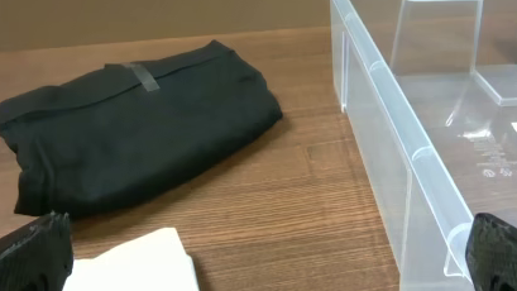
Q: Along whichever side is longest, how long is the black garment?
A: Measured along its longest side, the black garment is about 22.2 cm.
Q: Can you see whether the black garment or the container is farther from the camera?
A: Given the black garment and the container, the farther one from the lens is the container.
